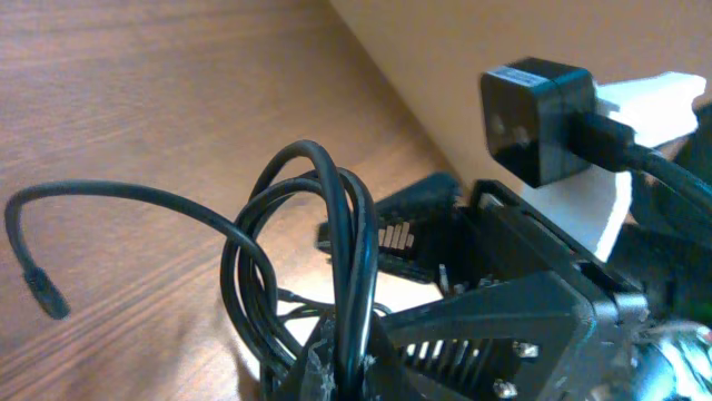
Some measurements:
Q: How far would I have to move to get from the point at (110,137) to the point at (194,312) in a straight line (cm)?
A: Best guess: 20.6 cm.
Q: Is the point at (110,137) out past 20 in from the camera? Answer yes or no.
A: No
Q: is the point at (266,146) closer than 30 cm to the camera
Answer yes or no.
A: No
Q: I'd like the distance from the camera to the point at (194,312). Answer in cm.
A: It's 36.1 cm away.
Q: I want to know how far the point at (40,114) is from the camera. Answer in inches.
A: 13.8 in from the camera.
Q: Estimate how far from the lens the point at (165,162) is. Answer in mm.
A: About 408 mm.
